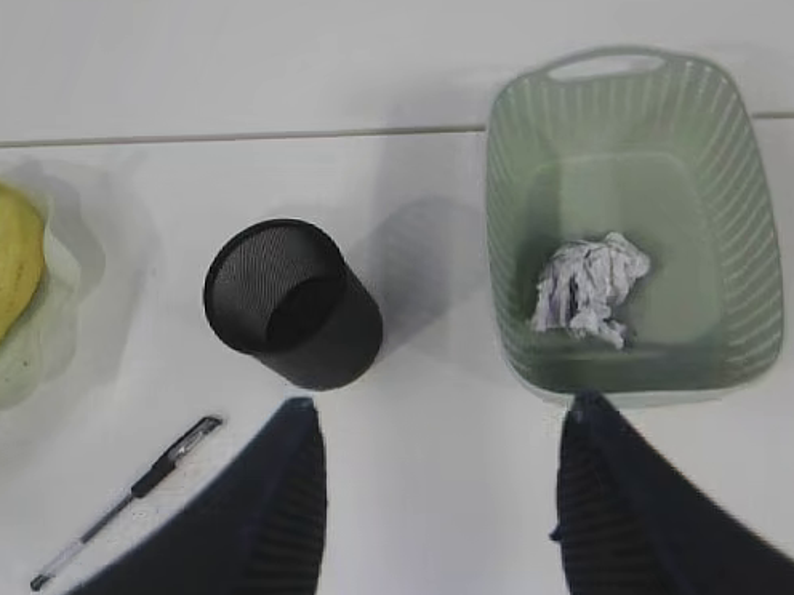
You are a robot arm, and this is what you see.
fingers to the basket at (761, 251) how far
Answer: It's 0.370 meters.
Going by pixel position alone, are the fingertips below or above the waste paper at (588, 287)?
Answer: The fingertips appear below the waste paper at (588, 287) in the photo.
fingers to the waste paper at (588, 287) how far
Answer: It's 0.368 meters.
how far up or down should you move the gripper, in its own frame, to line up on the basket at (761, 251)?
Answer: It's 0.110 meters down.
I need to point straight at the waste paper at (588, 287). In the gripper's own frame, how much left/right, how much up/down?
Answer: Go 0.099 meters right and 0.144 meters down.
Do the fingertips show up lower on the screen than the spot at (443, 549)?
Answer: No.
